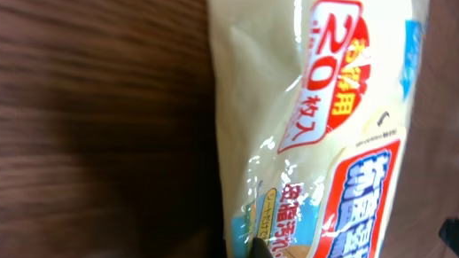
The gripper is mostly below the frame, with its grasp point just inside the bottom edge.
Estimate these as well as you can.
* **end effector lateral offset to the snack bag located at (317, 50):** Right: 0.024 meters
* **the snack bag located at (317, 50) distance along gripper axis:** 0.023 meters
* **the snack bag located at (317, 50) above/below tool axis (wrist cam):** Up: 0.062 meters
